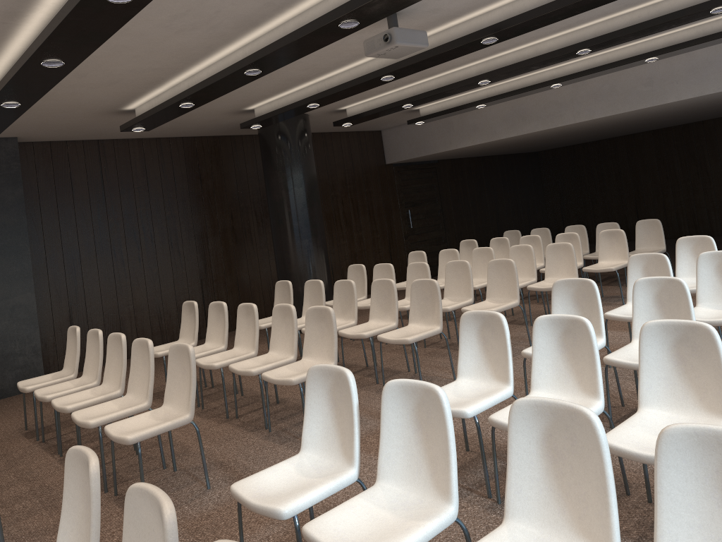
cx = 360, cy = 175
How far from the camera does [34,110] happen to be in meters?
6.54

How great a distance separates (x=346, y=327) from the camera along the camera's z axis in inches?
252

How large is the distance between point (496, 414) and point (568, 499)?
1183 millimetres

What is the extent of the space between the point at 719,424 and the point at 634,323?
1564mm

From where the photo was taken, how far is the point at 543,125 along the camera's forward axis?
976cm

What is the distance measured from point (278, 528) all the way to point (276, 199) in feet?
19.4

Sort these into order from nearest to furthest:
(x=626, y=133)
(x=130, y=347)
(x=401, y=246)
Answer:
(x=130, y=347) → (x=401, y=246) → (x=626, y=133)

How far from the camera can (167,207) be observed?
30.9ft

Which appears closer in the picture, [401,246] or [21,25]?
[21,25]

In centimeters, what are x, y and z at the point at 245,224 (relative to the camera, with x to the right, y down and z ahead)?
(-192, 82, 1024)

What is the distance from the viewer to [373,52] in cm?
491

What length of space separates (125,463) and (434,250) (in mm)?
9148

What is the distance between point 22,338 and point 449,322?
210 inches

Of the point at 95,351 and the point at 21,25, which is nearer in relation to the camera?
the point at 21,25

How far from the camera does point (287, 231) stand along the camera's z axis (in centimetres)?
889

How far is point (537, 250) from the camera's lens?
907 cm

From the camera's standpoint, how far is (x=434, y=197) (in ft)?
44.0

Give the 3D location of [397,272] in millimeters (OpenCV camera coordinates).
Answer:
(725, 1925, 12330)

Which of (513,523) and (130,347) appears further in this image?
(130,347)

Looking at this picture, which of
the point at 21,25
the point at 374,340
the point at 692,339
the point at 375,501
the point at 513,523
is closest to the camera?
the point at 513,523

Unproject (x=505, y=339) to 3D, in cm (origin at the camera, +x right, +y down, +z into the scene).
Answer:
(87, 98, 370)

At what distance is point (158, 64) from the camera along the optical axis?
5478 millimetres

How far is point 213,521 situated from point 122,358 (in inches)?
79.0
